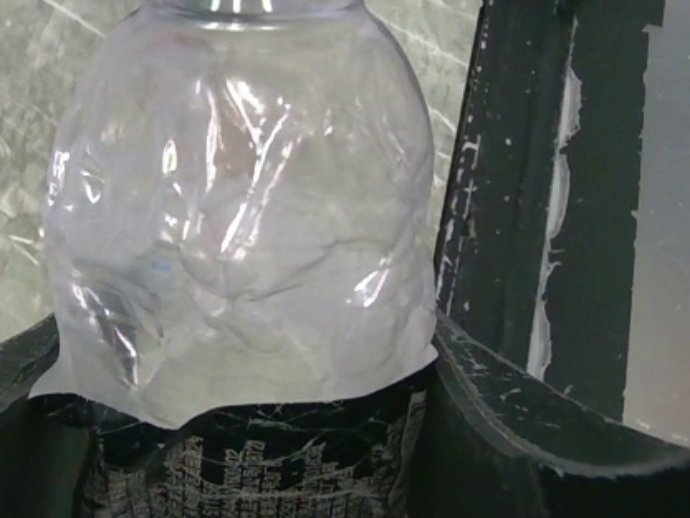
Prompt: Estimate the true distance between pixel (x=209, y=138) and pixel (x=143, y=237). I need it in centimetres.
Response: 1.4

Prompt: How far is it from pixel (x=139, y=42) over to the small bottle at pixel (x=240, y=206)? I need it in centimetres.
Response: 2.3

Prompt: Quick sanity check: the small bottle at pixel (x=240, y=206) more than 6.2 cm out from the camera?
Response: yes

